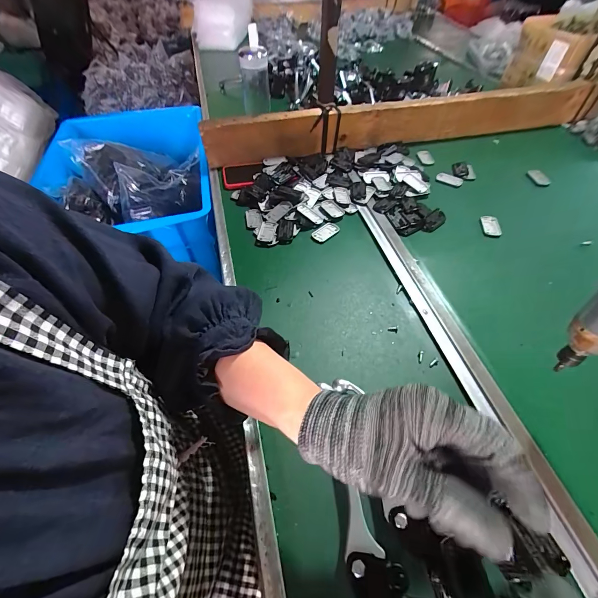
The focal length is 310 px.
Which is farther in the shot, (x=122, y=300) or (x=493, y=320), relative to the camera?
(x=493, y=320)

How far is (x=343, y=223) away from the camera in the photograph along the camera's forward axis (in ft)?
1.856

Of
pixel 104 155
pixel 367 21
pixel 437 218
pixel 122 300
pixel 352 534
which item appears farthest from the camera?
pixel 367 21

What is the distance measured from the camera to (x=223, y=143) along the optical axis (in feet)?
2.078

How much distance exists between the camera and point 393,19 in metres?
1.259

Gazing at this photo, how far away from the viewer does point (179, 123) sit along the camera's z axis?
0.917 metres

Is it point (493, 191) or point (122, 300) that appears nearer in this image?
point (122, 300)

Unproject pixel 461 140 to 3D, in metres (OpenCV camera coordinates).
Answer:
(0.394, -0.382, 0.745)

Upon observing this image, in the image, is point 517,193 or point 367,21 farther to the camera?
point 367,21

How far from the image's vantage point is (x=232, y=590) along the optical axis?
35.0 cm

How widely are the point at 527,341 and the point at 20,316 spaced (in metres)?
0.571

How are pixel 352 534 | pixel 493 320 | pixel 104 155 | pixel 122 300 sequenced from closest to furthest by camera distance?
1. pixel 122 300
2. pixel 352 534
3. pixel 493 320
4. pixel 104 155

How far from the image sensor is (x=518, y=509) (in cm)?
16.1

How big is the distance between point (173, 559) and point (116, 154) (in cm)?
85.8

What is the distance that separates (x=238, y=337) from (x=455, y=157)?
2.241ft

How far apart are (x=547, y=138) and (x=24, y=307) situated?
1.039 m

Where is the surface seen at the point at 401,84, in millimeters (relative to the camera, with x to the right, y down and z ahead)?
(249, -519, 746)

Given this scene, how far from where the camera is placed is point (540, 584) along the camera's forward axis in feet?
0.491

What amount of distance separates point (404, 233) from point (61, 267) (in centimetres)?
49.1

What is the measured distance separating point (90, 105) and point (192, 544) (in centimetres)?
197.8

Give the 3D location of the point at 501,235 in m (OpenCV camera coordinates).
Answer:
(0.353, -0.110, 0.538)

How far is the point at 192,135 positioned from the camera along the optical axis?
876mm

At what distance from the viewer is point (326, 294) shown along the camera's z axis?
462 millimetres
